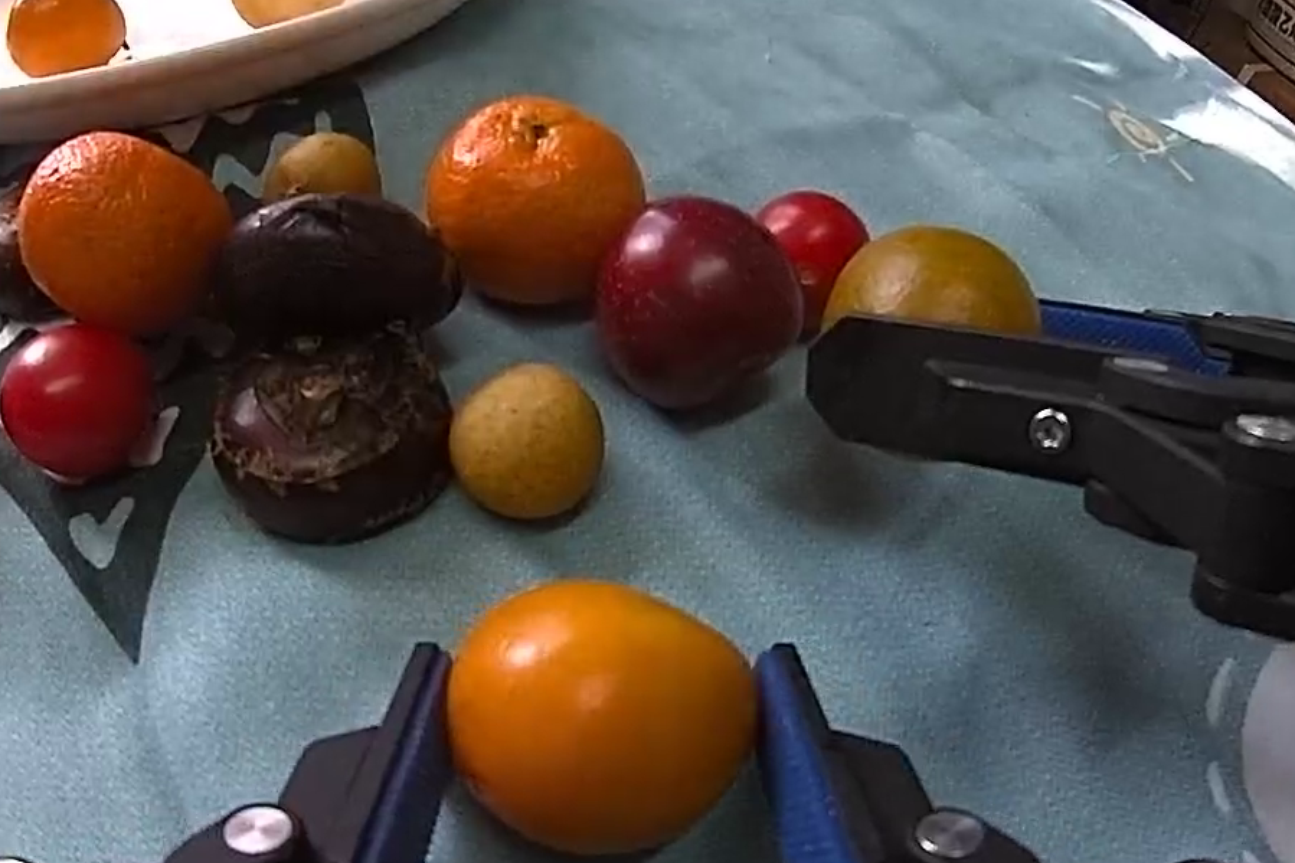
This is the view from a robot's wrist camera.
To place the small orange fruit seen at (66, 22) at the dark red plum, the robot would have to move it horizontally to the right in the image.
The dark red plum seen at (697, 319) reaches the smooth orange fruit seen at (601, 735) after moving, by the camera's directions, 1.7cm left, 5.6cm down and 5.4cm back.
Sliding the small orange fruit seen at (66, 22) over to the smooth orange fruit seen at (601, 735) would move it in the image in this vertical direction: down.
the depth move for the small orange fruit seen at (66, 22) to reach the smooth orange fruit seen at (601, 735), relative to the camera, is closer
